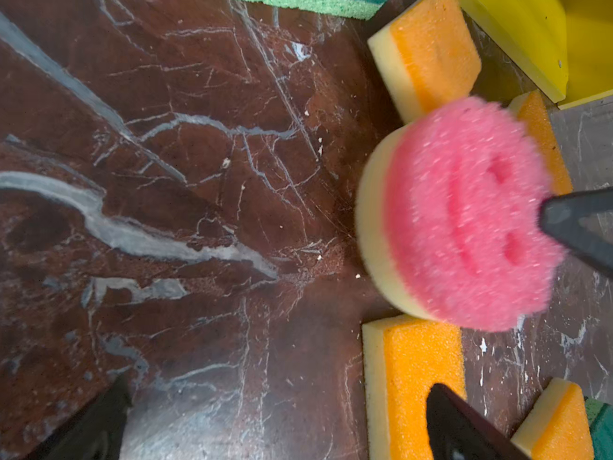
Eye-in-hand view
What's the distance from my viewpoint to the spot at (266, 291) in centimetres?
=> I'd estimate 15.1 cm.
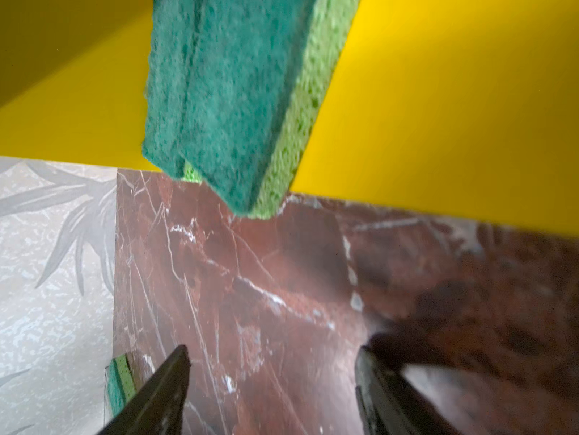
What's the distance from my viewpoint to the spot at (463, 70) in centimetres?
=> I'd estimate 6.7 cm.
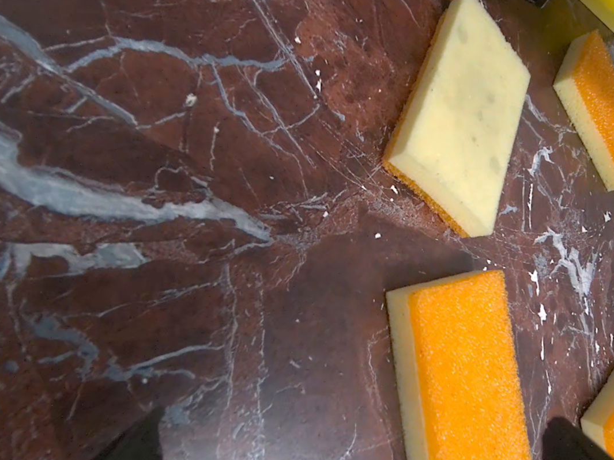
What's the distance from my viewpoint to the spot at (439, 110) in centimetres?
=> I'd estimate 19.0 cm.
